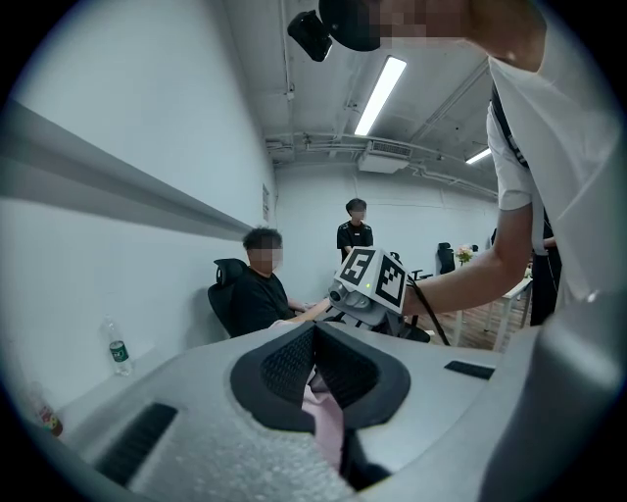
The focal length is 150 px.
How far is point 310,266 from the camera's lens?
281.0 cm

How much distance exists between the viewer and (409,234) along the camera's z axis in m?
2.96

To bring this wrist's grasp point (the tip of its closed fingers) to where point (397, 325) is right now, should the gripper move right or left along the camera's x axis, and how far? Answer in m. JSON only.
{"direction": "right", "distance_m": 0.093}

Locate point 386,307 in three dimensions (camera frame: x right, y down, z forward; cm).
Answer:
(8.1, 6.7, 15.2)

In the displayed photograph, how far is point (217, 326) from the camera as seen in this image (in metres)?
0.93

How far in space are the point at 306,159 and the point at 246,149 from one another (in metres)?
1.72

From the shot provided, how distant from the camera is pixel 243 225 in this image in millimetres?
1391

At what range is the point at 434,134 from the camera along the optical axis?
6.470ft

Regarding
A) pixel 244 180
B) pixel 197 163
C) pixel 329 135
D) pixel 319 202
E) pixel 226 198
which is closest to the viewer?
pixel 197 163

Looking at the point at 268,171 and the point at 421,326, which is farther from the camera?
the point at 268,171

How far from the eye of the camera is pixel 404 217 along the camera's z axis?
9.721 feet

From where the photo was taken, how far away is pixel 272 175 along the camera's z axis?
2585 mm

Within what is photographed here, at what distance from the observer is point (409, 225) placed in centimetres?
296.7

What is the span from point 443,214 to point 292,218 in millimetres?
3756

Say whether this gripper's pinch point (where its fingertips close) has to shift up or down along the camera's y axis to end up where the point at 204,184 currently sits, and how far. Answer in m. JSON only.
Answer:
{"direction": "up", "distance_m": 0.429}

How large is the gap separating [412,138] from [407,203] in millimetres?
1390

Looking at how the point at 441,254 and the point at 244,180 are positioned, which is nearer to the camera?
the point at 244,180

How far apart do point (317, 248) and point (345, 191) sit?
130.4 cm

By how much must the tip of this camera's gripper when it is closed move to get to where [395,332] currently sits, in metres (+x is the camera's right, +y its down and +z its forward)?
(0.091, 0.051, 0.045)

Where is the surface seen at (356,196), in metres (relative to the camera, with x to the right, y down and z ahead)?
(0.837, -1.086, 2.897)

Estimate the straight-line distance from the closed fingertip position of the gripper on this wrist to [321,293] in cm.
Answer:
282.9

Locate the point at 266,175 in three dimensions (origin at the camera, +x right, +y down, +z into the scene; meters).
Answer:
(-0.789, -1.182, 2.176)

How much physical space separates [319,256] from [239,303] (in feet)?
7.12

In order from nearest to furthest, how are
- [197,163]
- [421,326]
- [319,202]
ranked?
[197,163] < [421,326] < [319,202]

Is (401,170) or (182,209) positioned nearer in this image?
(182,209)

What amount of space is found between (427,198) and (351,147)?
7.467ft

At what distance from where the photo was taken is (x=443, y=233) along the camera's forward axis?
3032mm
